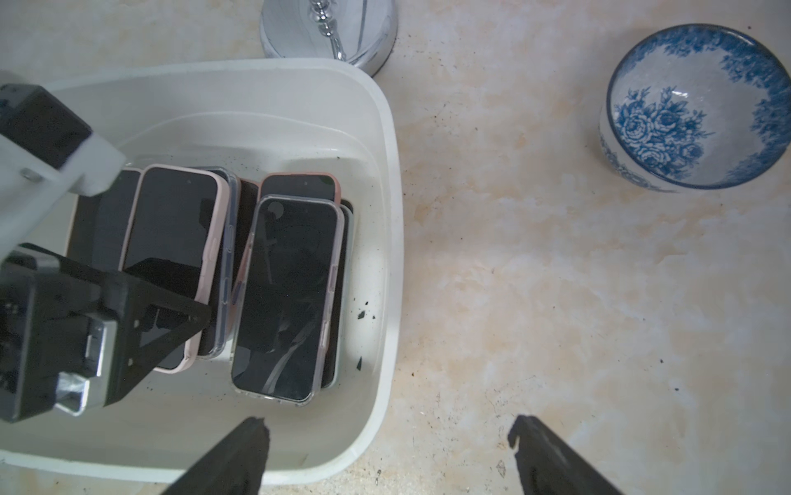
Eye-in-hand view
**Question:** Between the pale-pink-cased phone at (172, 239) and the white storage box at (396, 257), which lies closer to the gripper fingers?
**Answer:** the white storage box

